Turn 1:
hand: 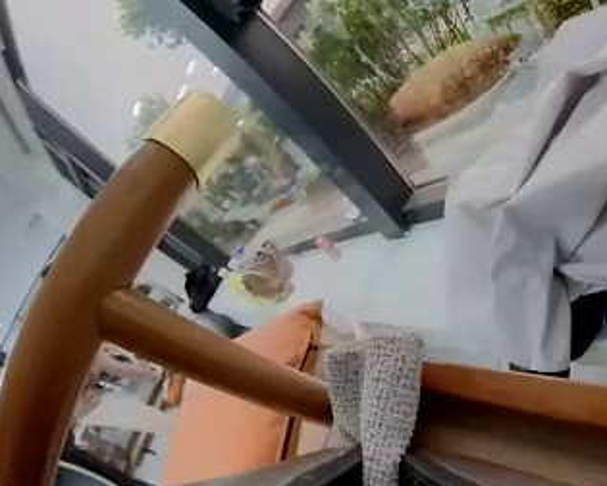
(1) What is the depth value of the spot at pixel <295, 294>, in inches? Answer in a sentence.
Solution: The spot at pixel <295, 294> sits about 40.9 inches away.
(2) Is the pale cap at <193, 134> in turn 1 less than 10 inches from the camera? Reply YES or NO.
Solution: YES
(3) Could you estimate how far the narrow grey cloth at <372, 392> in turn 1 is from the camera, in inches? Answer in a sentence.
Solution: Its depth is about 3.4 inches.
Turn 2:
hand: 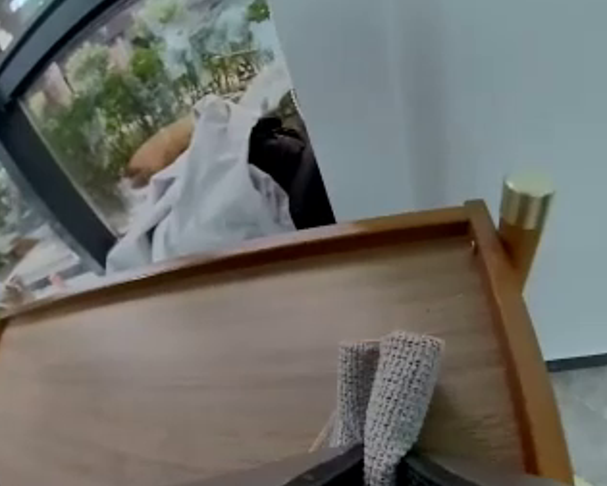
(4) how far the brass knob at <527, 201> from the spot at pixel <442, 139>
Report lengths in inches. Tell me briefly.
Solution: roughly 8.4 inches
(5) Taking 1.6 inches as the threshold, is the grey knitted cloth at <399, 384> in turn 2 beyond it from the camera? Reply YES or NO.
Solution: YES
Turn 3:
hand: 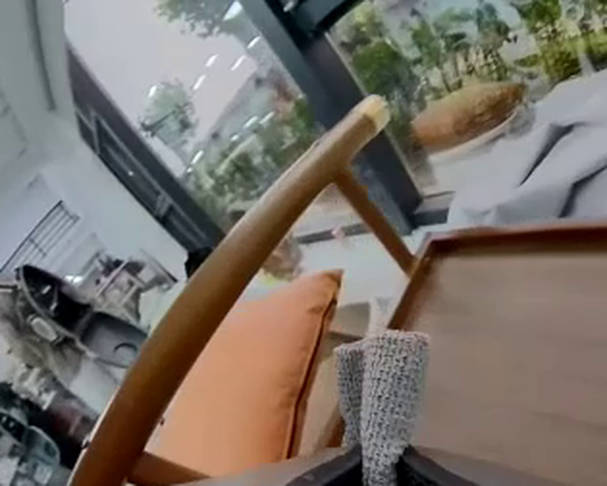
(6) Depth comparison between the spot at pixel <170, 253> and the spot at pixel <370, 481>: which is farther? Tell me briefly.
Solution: the spot at pixel <170, 253>
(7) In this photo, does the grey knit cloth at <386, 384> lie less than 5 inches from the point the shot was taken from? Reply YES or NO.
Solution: YES
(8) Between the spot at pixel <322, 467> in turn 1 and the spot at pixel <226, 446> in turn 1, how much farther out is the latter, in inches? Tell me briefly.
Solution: 12.6 inches, approximately.
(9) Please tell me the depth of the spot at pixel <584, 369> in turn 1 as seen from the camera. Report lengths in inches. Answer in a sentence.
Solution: It's 8.3 inches away.
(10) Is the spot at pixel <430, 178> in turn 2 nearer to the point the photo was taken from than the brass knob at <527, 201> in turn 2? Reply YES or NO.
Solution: NO
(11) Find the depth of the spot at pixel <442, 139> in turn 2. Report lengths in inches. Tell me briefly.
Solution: Close to 11.4 inches.
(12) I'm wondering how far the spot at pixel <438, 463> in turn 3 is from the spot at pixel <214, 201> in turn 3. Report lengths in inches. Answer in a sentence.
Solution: The distance is about 84.2 inches.
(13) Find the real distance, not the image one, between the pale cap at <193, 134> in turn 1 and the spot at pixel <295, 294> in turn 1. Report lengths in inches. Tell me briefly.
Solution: About 37.6 inches apart.
